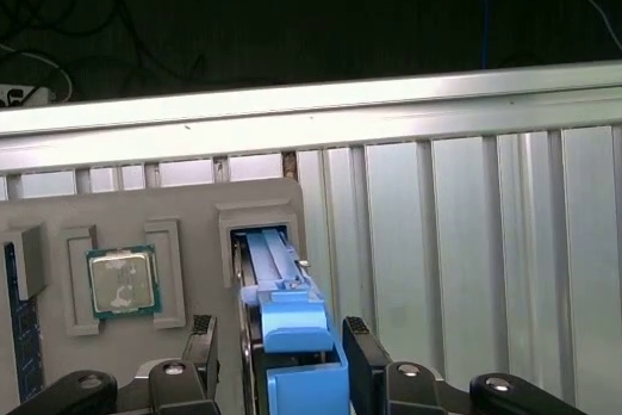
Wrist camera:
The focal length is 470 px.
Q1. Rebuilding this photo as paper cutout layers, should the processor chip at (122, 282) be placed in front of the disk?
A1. No

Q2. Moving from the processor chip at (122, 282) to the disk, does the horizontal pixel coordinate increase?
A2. Yes

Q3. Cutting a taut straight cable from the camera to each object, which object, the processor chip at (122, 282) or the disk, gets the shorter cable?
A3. The disk

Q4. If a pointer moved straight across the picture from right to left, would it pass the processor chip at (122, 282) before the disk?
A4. No

